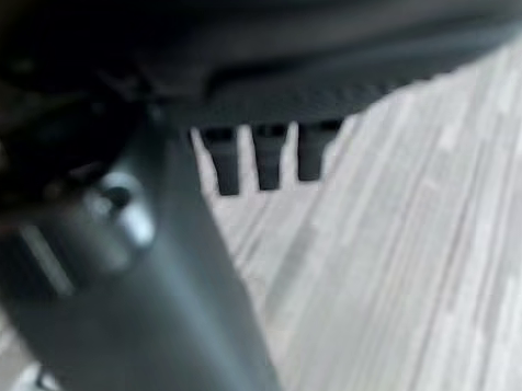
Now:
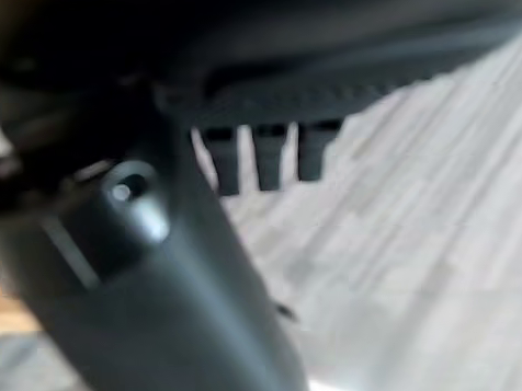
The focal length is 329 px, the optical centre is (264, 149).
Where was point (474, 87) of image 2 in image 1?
hidden
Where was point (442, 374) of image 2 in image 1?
[313, 328]
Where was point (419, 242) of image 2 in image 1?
[287, 213]
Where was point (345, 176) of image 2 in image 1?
hidden
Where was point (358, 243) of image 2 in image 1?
[232, 224]
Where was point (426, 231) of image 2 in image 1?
[292, 202]
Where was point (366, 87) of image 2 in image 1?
on the gripper
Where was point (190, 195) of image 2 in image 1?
on the gripper
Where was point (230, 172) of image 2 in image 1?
on the gripper
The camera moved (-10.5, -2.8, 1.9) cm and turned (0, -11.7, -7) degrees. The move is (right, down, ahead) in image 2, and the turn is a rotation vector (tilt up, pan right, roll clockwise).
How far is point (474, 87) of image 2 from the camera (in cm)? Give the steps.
Same point in image 1: hidden, so can't triangulate
Depth by eye ≈ 61.4 cm
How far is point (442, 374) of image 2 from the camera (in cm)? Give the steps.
Same point in image 1: (313, 328)
Lens distortion: small
With the camera's turn undone = (313, 328) rotated by (0, 11.7, 7) degrees = (361, 345)
Parallax in x = 361 - 442 = -81 px
Pixels from centre = 361 - 264 = 97 px
Depth = (focal length · move right - pixels from centre · move ahead) / parallax = (329 · (-10.5) - 97 · 1.9) / (-81) = (-3454.5 - 184.3) / (-81) = -3638.8 / (-81) = 44.9 cm
